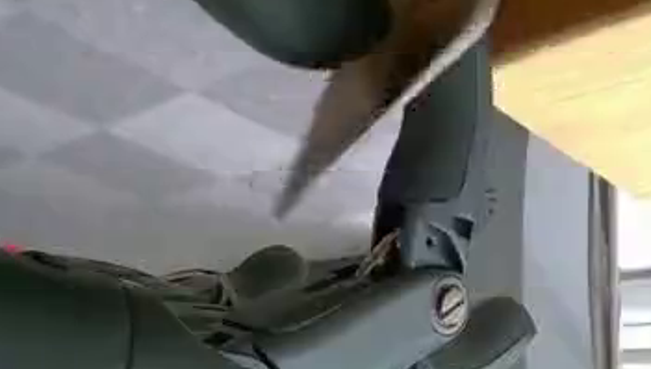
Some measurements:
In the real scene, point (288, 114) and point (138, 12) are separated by 60 cm, point to point.
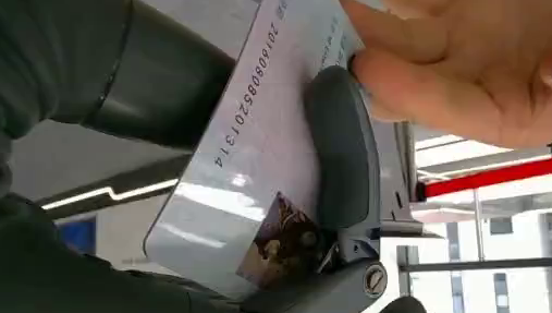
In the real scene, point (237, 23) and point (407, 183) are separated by 122 cm, point to point.
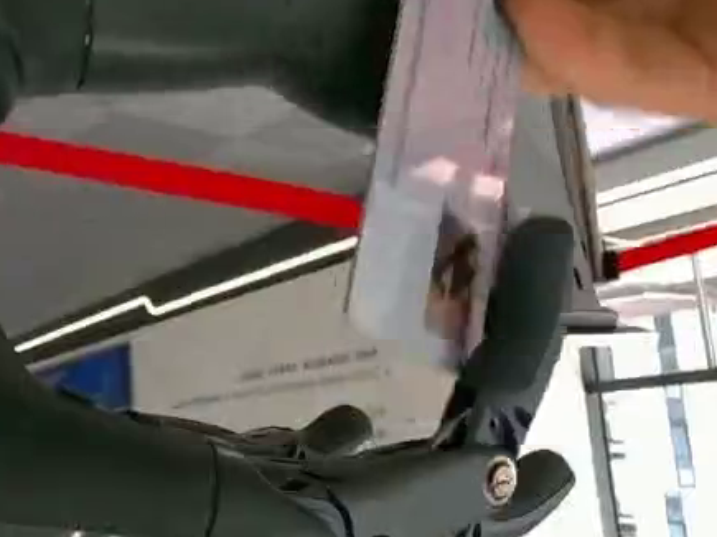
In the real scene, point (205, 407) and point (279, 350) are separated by 92 cm, point to point.
